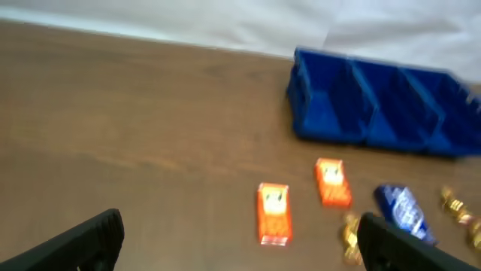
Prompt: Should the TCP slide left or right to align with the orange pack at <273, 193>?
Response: right

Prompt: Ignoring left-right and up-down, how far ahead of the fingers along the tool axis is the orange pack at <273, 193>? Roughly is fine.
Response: 17 centimeters

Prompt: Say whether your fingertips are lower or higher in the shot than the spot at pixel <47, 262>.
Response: higher

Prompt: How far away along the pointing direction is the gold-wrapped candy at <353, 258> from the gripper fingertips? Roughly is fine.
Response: 12 centimeters

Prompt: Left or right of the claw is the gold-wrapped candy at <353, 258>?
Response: right

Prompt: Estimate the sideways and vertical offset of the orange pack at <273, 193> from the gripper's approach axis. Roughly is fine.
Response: 4 centimeters right and 12 centimeters down

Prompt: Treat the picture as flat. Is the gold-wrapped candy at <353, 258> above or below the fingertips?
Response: below

